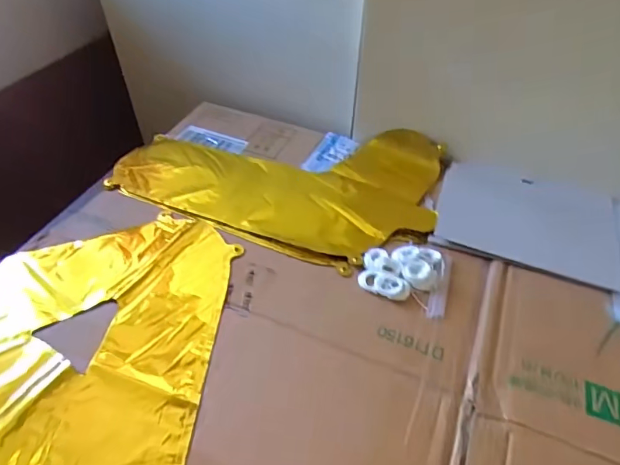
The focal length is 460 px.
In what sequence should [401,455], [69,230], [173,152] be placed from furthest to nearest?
[173,152], [69,230], [401,455]

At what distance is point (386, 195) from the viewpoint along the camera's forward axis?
0.576 m

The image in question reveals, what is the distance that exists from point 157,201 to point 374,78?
0.435 meters

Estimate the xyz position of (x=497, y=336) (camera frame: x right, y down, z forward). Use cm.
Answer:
(18.1, 10.1, 44.0)

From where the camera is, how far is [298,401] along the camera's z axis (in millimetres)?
397

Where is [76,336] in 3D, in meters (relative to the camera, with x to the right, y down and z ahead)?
(-0.218, 0.096, 0.424)

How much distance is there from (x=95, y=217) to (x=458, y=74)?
0.584m

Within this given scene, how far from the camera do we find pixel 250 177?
58.9 cm

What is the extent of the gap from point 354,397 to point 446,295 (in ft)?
0.485

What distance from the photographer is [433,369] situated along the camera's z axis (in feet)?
1.352

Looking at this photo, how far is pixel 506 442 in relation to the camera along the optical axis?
370mm

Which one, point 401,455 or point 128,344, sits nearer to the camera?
point 401,455

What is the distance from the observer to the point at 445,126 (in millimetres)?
765

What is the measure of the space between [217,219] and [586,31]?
552 mm

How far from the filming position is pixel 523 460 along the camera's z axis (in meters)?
0.362

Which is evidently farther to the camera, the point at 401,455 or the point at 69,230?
the point at 69,230

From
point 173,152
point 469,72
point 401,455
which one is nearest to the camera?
point 401,455

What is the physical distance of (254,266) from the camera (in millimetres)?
489

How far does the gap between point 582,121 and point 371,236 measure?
1.224 ft

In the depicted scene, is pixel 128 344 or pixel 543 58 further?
pixel 543 58

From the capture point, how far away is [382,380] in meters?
0.406

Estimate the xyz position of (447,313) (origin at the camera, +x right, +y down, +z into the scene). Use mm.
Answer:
(137, 81, 455)

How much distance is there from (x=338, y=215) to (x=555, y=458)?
31.0 centimetres
